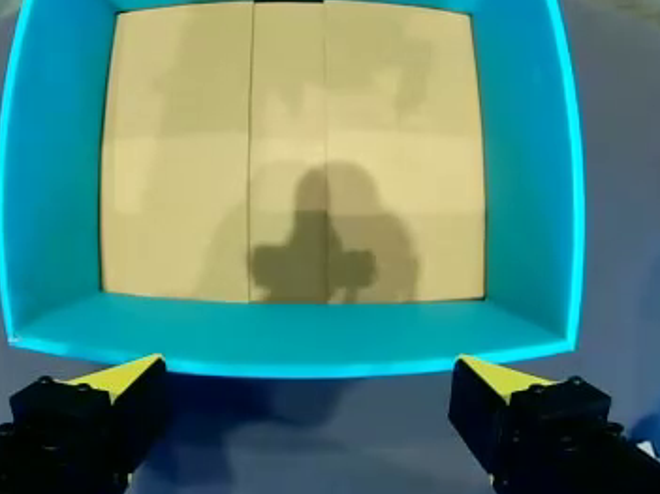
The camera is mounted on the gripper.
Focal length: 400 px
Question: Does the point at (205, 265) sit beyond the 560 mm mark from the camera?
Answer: no

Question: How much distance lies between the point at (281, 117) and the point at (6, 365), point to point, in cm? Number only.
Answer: 42.4

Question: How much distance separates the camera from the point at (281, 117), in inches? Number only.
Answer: 13.0

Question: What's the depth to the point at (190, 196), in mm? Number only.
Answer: 332

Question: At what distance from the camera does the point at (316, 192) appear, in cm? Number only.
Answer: 33.7

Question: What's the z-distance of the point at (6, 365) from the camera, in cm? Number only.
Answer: 33.8

